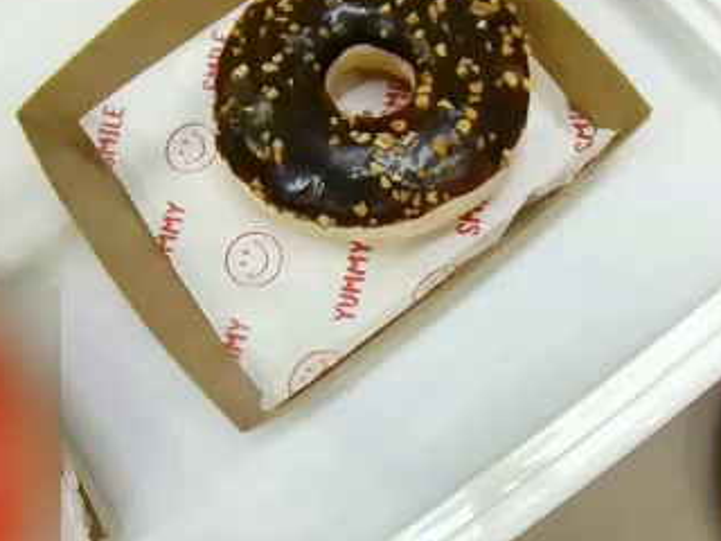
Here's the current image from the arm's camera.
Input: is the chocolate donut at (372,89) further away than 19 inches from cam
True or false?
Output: False
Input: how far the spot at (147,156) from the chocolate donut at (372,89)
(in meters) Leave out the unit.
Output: 0.078
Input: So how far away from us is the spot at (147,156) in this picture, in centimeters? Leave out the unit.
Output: 26.3
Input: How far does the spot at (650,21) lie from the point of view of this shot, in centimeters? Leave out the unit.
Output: 24.3
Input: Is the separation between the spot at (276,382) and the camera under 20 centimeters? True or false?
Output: False
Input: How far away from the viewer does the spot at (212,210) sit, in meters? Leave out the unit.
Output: 0.256
